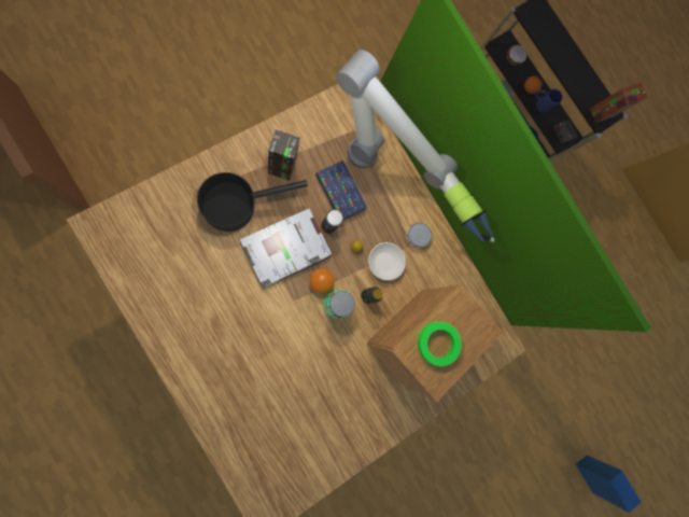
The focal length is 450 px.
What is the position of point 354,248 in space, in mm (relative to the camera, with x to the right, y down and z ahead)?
(34, -34, 1472)

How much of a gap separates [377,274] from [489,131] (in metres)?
0.569

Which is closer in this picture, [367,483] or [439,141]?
[439,141]

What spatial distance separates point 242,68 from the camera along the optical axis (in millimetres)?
2400

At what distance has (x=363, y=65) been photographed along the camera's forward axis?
1133mm

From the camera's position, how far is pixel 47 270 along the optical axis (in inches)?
83.25

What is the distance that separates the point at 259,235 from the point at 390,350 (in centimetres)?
55.3

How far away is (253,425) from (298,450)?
16.1cm

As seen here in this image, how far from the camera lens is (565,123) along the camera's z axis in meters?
2.085

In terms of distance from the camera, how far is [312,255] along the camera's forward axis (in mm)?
1451

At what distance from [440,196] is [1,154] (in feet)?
6.779

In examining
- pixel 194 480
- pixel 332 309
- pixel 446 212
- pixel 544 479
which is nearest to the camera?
pixel 332 309

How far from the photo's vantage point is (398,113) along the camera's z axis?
4.147ft

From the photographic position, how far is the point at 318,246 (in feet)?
4.783

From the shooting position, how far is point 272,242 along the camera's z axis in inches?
56.42

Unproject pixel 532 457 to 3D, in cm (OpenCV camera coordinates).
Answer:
(101.4, 107.2, 242.4)

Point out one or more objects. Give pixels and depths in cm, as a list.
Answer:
- can (419, 235): 151.9 cm
- box (282, 154): 128.1 cm
- book (285, 248): 143.8 cm

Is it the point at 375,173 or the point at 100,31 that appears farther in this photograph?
the point at 100,31
